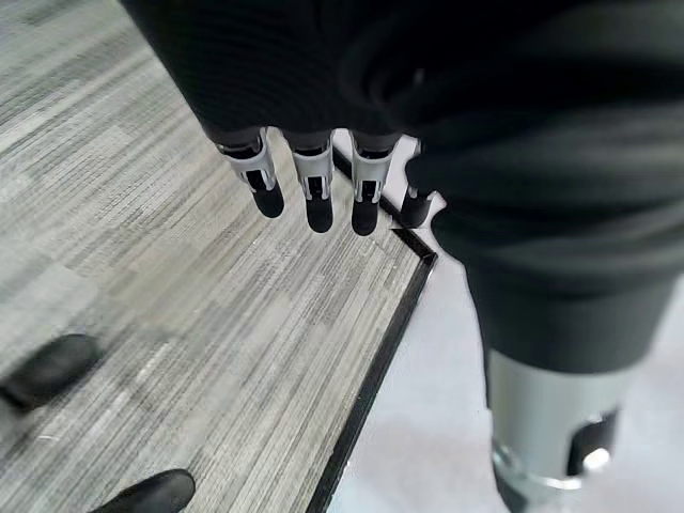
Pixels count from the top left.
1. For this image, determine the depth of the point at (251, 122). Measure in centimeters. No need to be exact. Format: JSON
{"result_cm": 8}
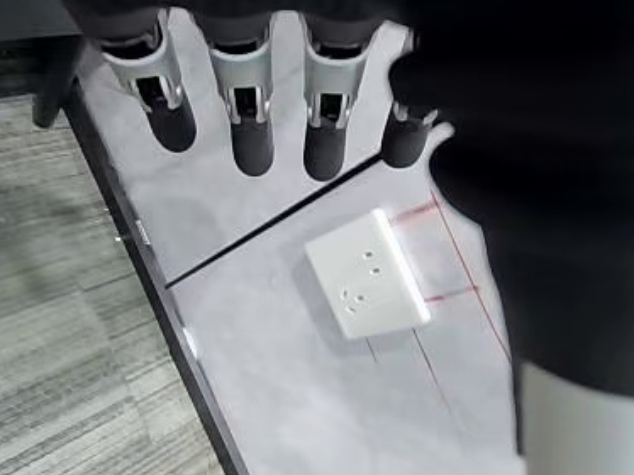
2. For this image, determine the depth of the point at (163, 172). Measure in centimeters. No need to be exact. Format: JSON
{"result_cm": 56}
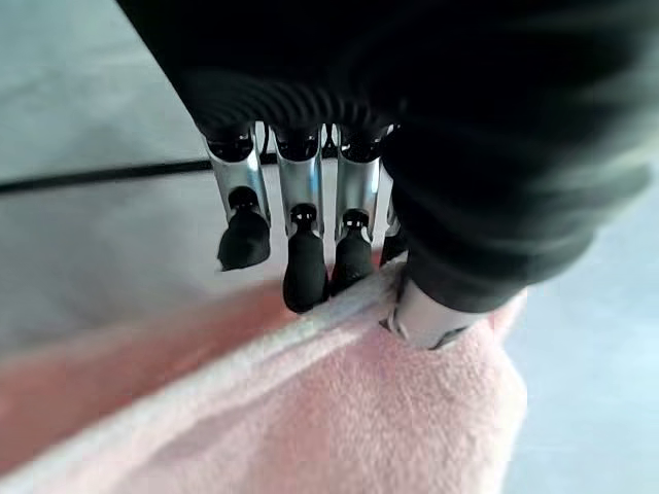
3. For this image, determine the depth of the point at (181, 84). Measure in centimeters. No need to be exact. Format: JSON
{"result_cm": 7}
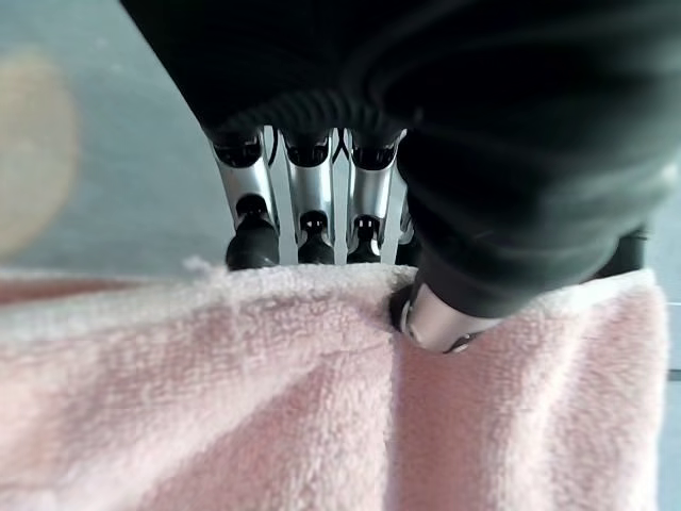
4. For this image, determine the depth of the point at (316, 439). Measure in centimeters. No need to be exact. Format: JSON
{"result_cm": 11}
